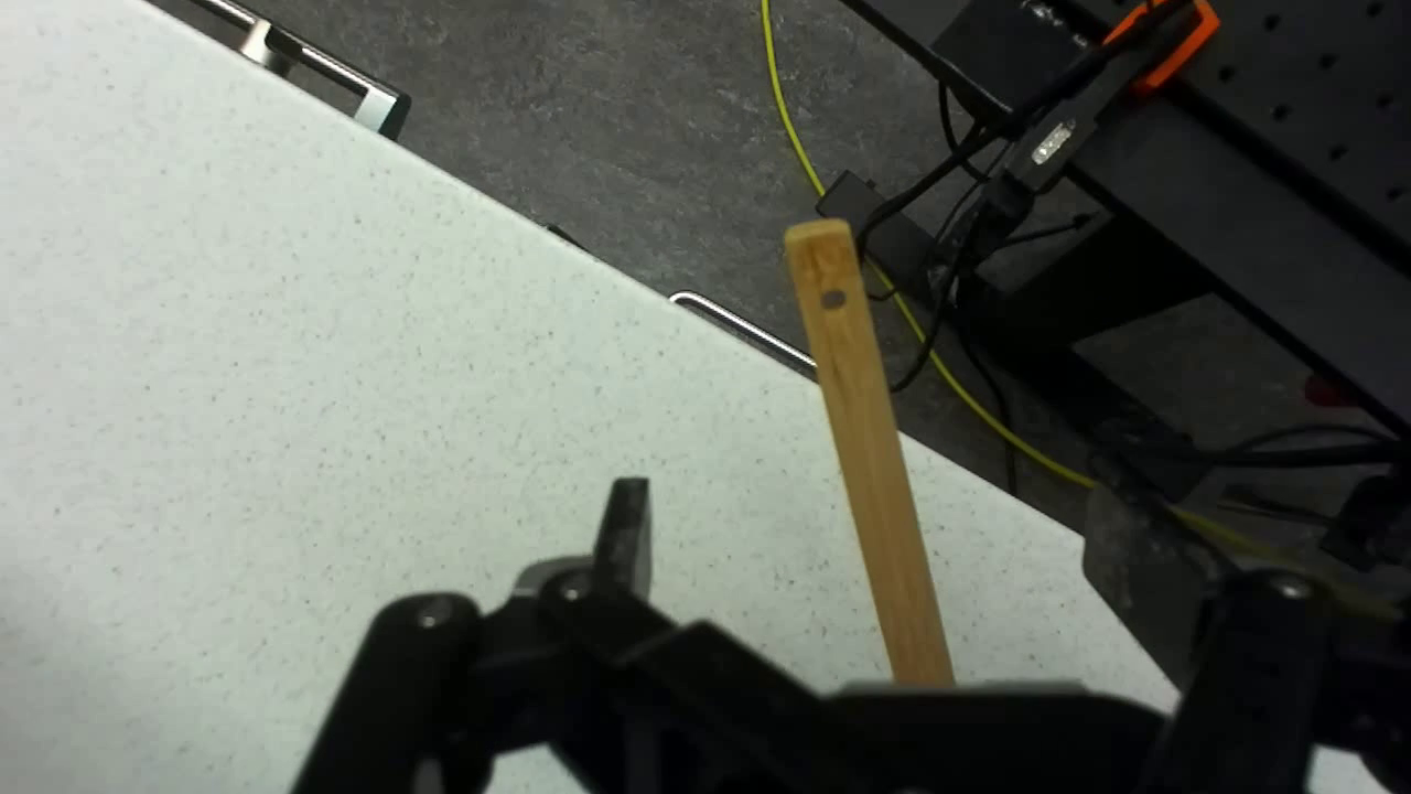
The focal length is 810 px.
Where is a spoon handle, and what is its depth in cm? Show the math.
Position in the image: (870, 452)
Opposite edges: (839, 464), (901, 448)
Size in pixels = sqrt((901 - 839)^2 + (464 - 448)^2) = 64 px
Physical size: about 1.5 cm
Depth = focal length * physical size / size in pixels = 810 * 1.5 / 64 = 19.0 cm
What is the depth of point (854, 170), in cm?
125.2
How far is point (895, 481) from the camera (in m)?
0.195
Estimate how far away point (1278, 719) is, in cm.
8.1
